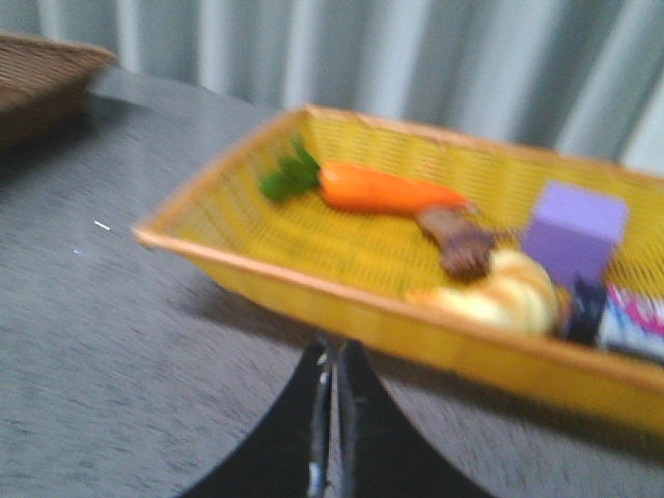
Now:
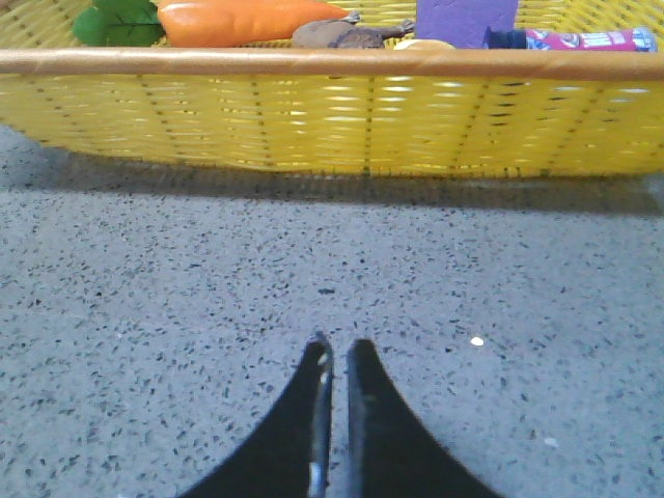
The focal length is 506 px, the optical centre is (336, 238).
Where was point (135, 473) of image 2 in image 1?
out of view
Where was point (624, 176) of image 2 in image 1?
out of view
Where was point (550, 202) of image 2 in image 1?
[598, 439]
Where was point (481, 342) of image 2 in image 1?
out of view
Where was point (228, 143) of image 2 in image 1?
[354, 327]
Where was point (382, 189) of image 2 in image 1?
[462, 386]
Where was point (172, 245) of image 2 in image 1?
hidden
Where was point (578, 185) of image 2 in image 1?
[627, 427]
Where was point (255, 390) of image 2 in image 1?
out of view
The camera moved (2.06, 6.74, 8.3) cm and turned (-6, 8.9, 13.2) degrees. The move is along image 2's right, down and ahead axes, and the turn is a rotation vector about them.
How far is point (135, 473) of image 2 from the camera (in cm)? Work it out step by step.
In image 1: out of view, so can't triangulate
Depth ≈ 14.0 cm
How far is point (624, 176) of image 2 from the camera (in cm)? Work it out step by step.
In image 1: out of view, so can't triangulate
Depth ≈ 25.3 cm
